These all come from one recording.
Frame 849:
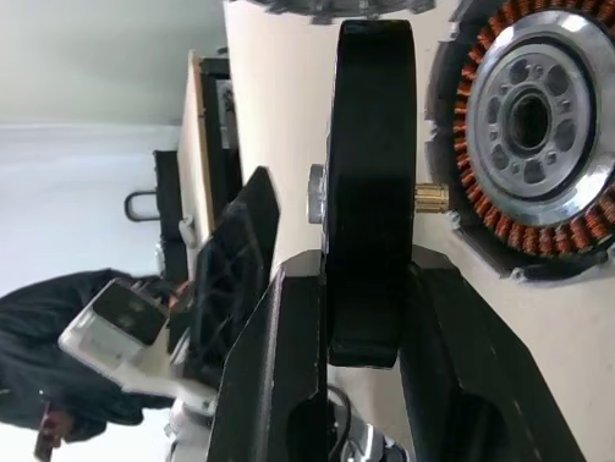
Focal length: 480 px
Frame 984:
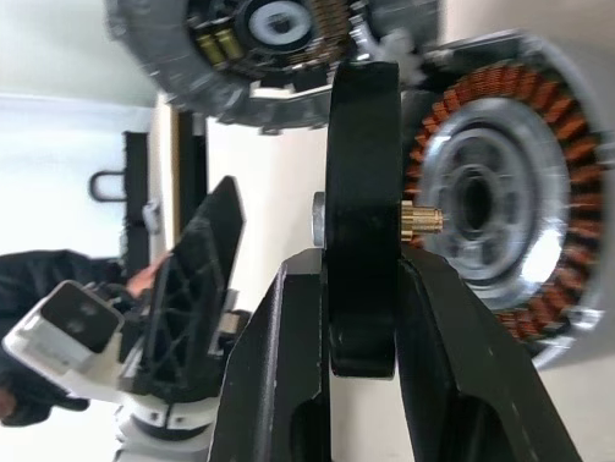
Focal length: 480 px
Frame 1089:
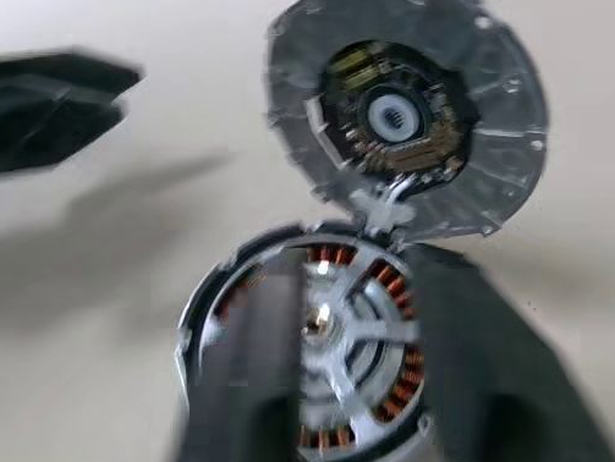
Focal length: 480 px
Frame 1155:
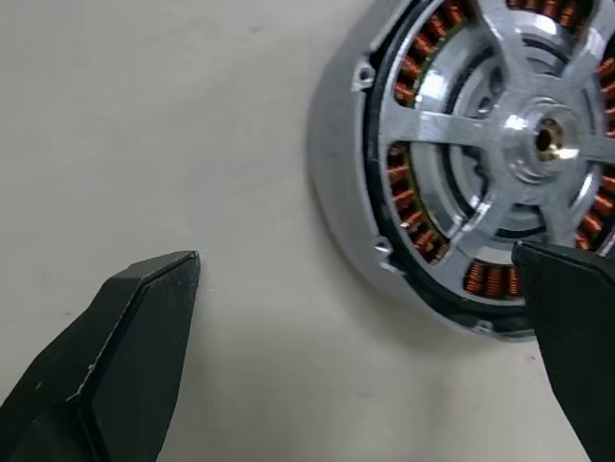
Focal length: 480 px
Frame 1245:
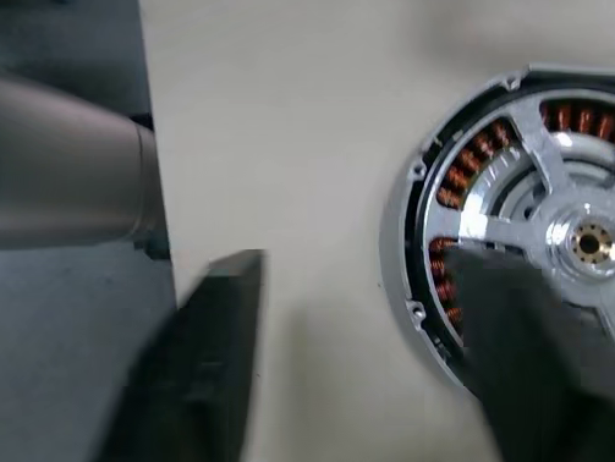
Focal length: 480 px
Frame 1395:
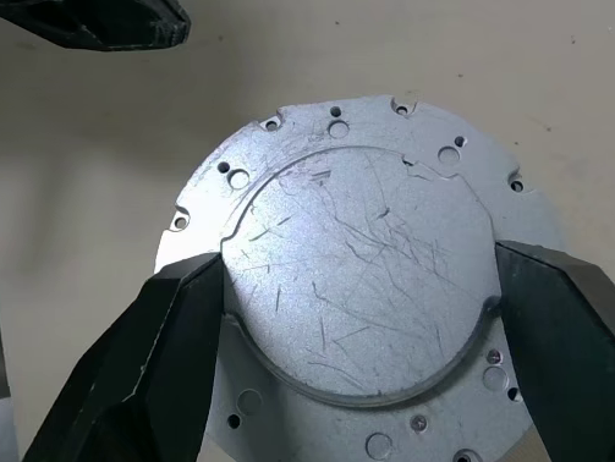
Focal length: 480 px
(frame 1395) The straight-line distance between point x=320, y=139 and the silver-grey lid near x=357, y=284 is 33 mm.
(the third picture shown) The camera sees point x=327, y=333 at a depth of 139 mm.
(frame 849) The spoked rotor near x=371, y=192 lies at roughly 82 mm from the camera.
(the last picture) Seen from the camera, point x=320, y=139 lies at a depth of 105 mm.
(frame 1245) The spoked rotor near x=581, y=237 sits 133 mm from the camera.
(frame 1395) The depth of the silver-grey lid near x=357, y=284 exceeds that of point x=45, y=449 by 40 mm.
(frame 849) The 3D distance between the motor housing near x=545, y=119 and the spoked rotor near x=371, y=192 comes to 89 mm.
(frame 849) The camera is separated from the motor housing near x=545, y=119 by 142 mm.
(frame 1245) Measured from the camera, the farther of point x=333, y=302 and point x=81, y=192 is point x=81, y=192.
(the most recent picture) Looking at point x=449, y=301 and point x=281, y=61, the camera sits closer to point x=449, y=301.
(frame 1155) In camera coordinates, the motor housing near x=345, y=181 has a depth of 105 mm.
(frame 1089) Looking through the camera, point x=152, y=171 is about 237 mm away.
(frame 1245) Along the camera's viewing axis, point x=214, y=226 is 148 mm out.
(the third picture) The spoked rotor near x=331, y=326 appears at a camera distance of 138 mm.
